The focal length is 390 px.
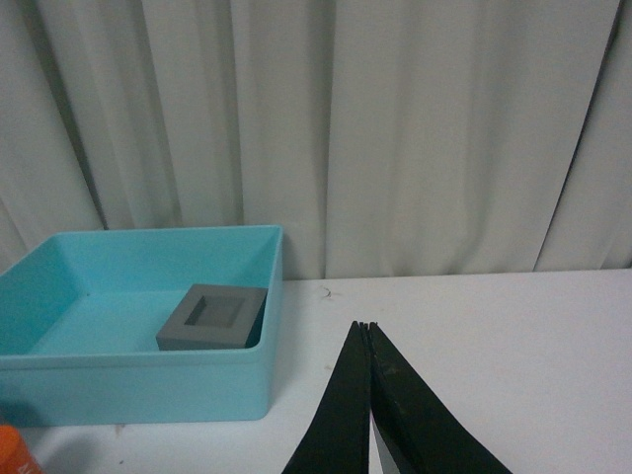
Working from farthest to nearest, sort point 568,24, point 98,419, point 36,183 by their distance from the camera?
1. point 36,183
2. point 568,24
3. point 98,419

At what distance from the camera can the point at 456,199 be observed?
0.54 meters

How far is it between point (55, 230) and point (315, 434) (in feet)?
1.99

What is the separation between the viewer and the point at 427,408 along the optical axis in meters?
0.07

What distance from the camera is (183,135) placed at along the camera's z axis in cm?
47.3

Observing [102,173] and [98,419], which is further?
[102,173]

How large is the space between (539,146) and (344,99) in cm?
25.2

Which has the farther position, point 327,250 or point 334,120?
point 327,250

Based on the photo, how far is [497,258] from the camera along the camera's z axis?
0.59 metres

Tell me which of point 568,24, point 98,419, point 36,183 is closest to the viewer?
point 98,419

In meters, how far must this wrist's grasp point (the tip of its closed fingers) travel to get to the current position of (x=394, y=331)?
0.42

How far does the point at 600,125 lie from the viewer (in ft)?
1.53

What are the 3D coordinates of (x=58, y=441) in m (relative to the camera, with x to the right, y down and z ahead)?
(-0.248, 0.193, 0.375)

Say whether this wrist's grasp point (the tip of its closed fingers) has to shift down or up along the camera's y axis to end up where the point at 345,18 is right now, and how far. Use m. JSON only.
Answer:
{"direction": "up", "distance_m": 0.254}

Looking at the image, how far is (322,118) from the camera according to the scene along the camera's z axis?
47.9 centimetres

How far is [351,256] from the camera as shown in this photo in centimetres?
57.9

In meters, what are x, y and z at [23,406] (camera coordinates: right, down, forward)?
(-0.277, 0.156, 0.368)

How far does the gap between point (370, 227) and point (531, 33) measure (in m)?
0.29

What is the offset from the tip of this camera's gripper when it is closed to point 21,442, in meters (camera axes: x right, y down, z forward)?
(-0.227, 0.127, 0.189)

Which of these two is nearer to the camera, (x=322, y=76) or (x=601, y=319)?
(x=322, y=76)

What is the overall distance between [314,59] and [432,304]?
0.35 meters

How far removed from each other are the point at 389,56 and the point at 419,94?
6.2 cm

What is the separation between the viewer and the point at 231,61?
443 millimetres

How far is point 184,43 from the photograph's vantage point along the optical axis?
1.370 feet

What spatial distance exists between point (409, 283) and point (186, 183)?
1.134 ft

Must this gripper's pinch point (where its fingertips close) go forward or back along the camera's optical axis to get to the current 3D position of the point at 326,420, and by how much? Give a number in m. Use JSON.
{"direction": "back", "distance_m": 0.034}

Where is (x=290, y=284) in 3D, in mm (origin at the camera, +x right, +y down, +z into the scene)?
(-39, 65, 590)
